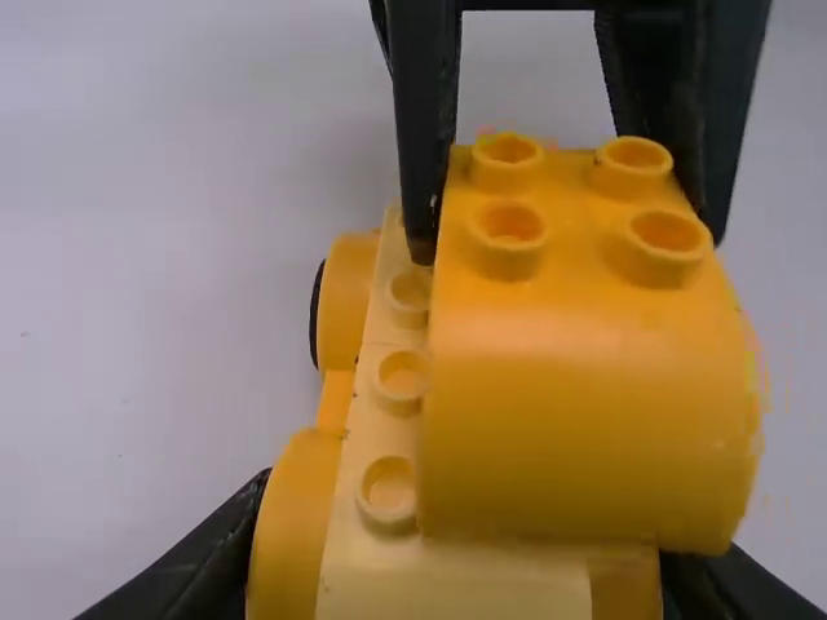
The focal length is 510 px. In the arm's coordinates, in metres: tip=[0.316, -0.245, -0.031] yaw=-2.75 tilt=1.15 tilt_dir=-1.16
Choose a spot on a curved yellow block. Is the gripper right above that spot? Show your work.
Curved yellow block: pixel (587, 401)
Spot straight below the gripper: (427, 497)
Offset right in the picture ≈ 0.017 m
Offset up in the picture ≈ -0.009 m, ignoring height (the point only appears above the landing spot because of the viewpoint)
Picture right, in the arm's axes = (cos(yaw), sin(yaw)) = (cos(-2.75), sin(-2.75)) = (-0.924, -0.382)
Picture up, in the arm's axes = (-sin(yaw), cos(yaw)) = (0.382, -0.924)
Move = offset right × picture right + offset up × picture up = 0.017 × (-0.924, -0.382) + (-0.009) × (0.382, -0.924) = (-0.019, 0.002) m
New position = tip + move = (0.316, -0.245) + (-0.019, 0.002) = (0.297, -0.243) m
Length of the move = √((-0.019)² + 0.002²) = 0.019 m
Lined up (within 0.02 m)? 0.019 < 0.02, so yes
